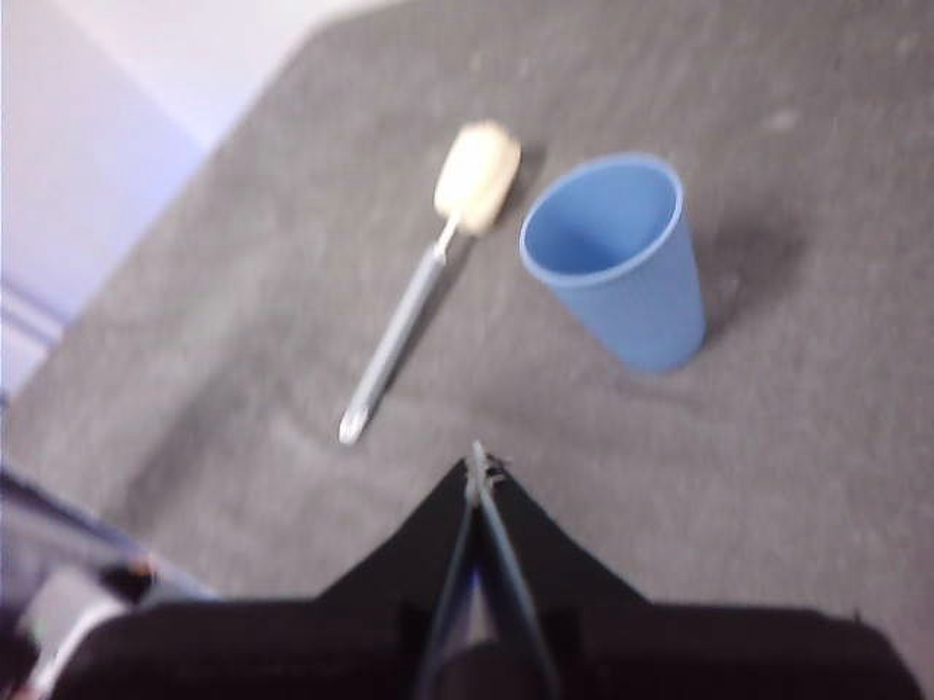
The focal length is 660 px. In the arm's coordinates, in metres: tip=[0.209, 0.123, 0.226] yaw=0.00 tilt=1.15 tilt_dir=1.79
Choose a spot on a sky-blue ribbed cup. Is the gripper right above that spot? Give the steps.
Sky-blue ribbed cup: pixel (604, 239)
Spot straight below the gripper: below the picture
Gap right in the picture: about 0.012 m
Gap up in the picture: about 0.233 m
Picture right, in the arm's axes = (cos(yaw), sin(yaw)) = (cos(0.00), sin(0.00)) = (1.000, 0.000)
Picture up, in the arm's axes = (-sin(yaw), cos(yaw)) = (0.000, 1.000)
Move = gap right * picture right + gap up * picture up = 0.012 * (1.000, 0.000) + 0.233 * (0.000, 1.000) = (0.012, 0.233) m
Goal = tip + move = (0.209, 0.123) + (0.012, 0.233) = (0.221, 0.356) m
Length of the move = sqrt(0.012^2 + 0.233^2) = 0.233 m
Lined up (within 0.02 m)? 0.233 >= 0.02, so no
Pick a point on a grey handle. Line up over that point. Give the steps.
Grey handle: pixel (377, 372)
Spot straight below the gripper: below the picture
Gap right in the picture: about -0.180 m
Gap up in the picture: about 0.243 m
Picture right, in the arm's axes = (cos(yaw), sin(yaw)) = (cos(0.00), sin(0.00)) = (1.000, 0.000)
Picture up, in the arm's axes = (-sin(yaw), cos(yaw)) = (0.000, 1.000)
Move = gap right * picture right + gap up * picture up = -0.180 * (1.000, 0.000) + 0.243 * (0.000, 1.000) = (-0.180, 0.243) m
Goal = tip + move = (0.209, 0.123) + (-0.180, 0.243) = (0.029, 0.366) m
Length of the move = sqrt((-0.180)^2 + 0.243^2) = 0.302 m
Lined up before the move (within 0.02 m)? 0.302 >= 0.02, so no
